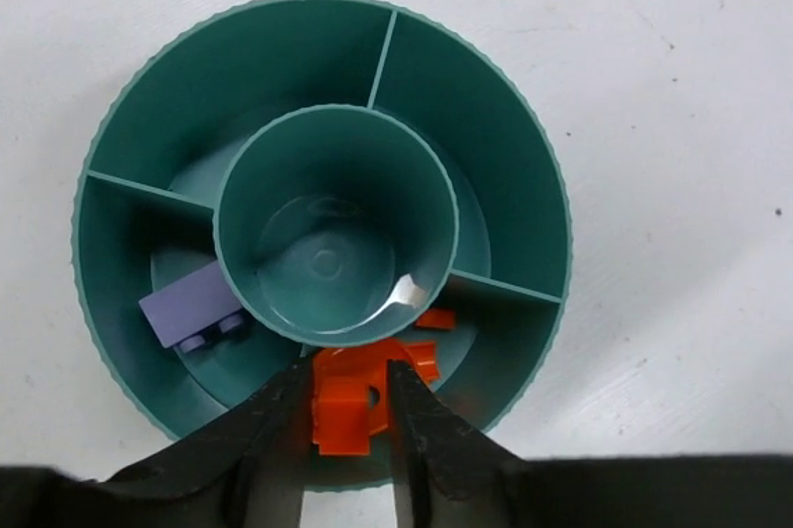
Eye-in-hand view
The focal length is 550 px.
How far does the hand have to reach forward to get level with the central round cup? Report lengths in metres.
0.078 m.
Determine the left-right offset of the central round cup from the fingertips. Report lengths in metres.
Left by 0.005 m.
